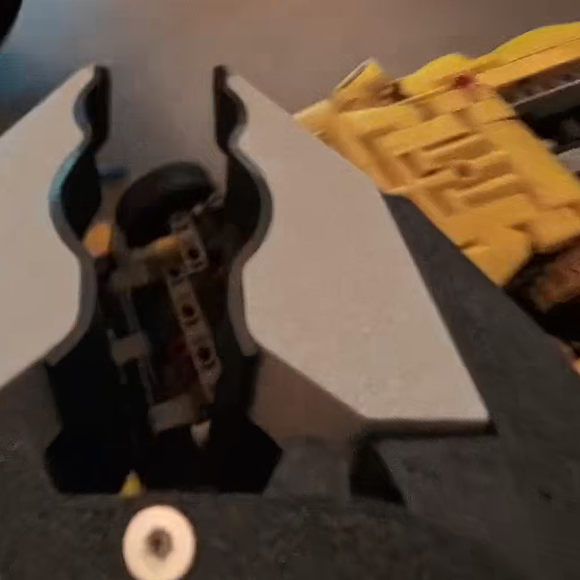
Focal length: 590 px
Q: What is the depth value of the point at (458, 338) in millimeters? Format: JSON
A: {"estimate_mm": 81}
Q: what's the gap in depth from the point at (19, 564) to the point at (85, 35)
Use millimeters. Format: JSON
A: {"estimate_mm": 247}
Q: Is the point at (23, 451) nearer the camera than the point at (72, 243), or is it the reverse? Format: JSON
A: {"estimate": "point at (23, 451)"}
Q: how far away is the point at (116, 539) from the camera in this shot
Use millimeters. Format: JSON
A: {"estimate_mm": 55}
